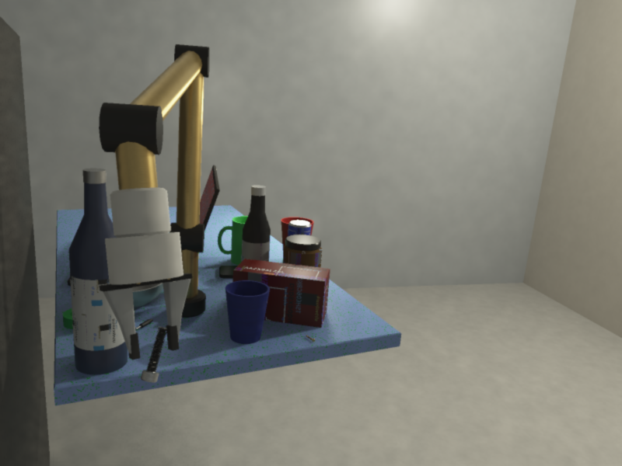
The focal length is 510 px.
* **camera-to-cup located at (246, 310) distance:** 86.5 centimetres
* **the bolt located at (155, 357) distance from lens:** 59.1 centimetres
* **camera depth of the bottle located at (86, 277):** 72.5 centimetres
